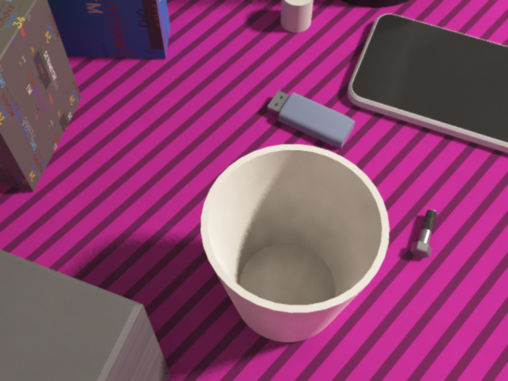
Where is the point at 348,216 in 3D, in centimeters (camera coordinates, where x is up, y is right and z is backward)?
(-1.2, 4.4, -32.3)

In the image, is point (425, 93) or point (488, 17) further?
point (488, 17)

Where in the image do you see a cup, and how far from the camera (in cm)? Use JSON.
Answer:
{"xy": [294, 237], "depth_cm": 36.1}

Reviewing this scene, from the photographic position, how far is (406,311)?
13.84 inches

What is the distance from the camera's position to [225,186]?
303 millimetres

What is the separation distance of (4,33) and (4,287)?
0.14m

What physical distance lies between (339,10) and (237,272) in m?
0.20

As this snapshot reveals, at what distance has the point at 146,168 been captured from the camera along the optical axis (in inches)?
15.50

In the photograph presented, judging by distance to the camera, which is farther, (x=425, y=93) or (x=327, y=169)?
(x=425, y=93)

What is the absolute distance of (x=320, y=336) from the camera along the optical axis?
345 mm

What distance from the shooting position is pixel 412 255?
367 mm

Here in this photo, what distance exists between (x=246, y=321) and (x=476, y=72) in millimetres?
212

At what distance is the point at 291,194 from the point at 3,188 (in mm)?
169

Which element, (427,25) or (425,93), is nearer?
(425,93)

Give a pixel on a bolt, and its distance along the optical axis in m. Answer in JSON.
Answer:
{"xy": [425, 236], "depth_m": 0.364}

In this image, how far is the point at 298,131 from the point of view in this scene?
1.335 feet

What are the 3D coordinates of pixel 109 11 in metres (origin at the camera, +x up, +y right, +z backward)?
(0.104, -0.085, -0.398)

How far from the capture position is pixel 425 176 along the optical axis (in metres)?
0.39

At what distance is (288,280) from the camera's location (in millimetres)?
355
